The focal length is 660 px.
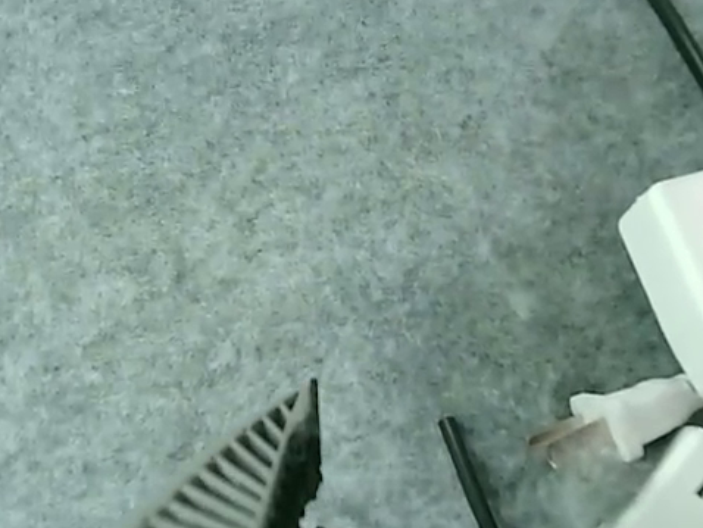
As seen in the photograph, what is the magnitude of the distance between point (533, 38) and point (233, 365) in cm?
12.2

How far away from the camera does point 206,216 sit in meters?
0.19

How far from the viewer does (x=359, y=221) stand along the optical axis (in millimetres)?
182

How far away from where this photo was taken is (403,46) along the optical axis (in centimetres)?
19.2

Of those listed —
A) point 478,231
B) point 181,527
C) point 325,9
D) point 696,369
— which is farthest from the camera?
point 325,9

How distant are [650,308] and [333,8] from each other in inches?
4.88

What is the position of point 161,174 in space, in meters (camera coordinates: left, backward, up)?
(0.055, -0.197, 0.026)

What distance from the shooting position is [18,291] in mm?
197

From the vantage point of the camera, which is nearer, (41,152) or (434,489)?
(434,489)

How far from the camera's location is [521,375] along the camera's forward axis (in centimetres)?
16.3

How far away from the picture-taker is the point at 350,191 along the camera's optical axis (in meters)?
0.18

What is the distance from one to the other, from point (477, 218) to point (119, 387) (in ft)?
0.35

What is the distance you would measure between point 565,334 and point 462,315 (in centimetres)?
2.6

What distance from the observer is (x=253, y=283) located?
183 millimetres

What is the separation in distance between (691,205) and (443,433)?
78mm

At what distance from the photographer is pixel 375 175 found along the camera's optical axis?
0.603 ft

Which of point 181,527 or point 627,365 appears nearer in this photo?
point 181,527

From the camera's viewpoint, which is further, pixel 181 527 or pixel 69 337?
pixel 69 337

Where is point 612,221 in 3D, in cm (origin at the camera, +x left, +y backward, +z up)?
(-6.7, -16.8, 1.1)

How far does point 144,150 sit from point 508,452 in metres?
0.13

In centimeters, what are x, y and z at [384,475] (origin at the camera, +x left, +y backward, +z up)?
(-0.8, -16.4, -5.3)

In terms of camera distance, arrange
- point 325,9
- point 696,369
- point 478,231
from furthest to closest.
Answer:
point 325,9 > point 478,231 > point 696,369

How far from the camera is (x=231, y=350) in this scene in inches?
7.08
